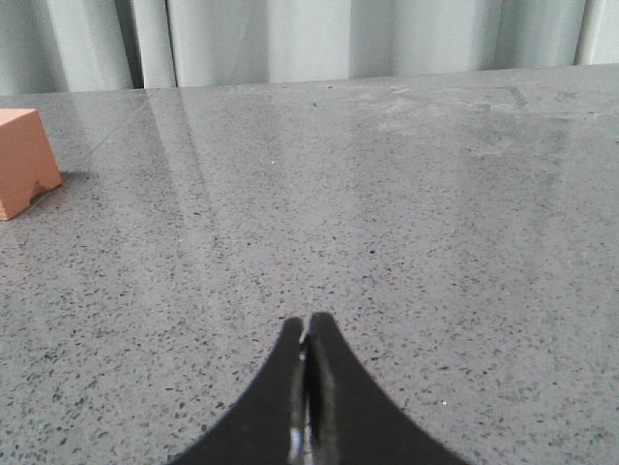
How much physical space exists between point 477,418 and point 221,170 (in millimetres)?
275

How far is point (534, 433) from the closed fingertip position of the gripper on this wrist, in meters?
0.10

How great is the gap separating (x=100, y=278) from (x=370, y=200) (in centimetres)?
17.9

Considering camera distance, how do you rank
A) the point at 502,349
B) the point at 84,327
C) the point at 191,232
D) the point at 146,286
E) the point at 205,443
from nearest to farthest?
the point at 205,443 → the point at 502,349 → the point at 84,327 → the point at 146,286 → the point at 191,232

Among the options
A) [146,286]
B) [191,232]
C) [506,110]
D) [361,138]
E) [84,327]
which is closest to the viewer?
[84,327]

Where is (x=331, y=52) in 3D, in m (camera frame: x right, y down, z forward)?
(0.032, -0.219, 0.623)

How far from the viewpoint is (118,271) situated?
27.1 cm

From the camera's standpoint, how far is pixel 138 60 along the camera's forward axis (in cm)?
63.7

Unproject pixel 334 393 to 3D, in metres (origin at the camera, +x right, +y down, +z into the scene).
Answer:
(0.005, 0.028, 0.078)

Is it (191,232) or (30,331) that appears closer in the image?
(30,331)

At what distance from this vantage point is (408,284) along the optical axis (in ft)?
0.81

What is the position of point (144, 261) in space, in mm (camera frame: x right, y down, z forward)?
(-95, 23, 280)

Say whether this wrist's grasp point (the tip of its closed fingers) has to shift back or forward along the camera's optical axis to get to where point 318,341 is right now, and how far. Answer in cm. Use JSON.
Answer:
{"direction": "back", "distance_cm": 2.0}

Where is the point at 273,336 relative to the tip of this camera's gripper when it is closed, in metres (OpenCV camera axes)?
(-0.018, 0.021, 0.102)

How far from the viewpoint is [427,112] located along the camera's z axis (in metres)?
0.49

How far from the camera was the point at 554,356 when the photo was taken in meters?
0.20

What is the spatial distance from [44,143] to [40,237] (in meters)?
0.09

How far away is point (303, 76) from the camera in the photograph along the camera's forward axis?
643mm

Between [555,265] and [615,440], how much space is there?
0.11 m

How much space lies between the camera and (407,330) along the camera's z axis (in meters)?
0.22

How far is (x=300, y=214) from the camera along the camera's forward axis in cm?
31.9

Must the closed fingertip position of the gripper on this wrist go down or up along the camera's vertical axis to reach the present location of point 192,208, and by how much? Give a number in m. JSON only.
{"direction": "up", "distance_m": 0.041}

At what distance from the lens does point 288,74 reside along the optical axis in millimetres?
645

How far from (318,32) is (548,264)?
0.46m

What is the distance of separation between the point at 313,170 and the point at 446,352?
209mm

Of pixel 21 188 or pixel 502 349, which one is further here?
pixel 21 188

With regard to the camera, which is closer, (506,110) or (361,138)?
(361,138)
